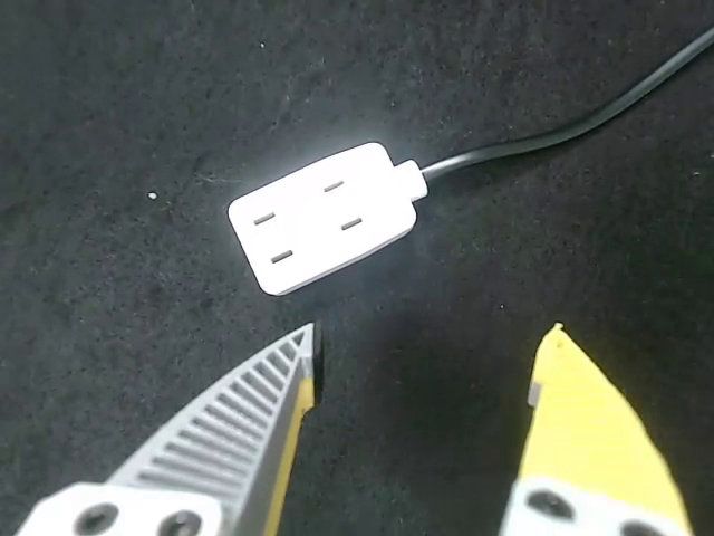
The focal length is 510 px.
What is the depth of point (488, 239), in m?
0.16
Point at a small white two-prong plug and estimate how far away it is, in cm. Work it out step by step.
Position in the image: (328, 214)
Endpoints: (246, 253), (420, 172)
Size in pixels = √((420 - 246)² + (253 - 172)²) = 192 px
True size ≈ 5.6 cm
Depth = focal length · true size / size in pixels = 510 · 5.6 / 192 = 14.9 cm
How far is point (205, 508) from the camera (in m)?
0.07
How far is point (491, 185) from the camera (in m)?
0.16
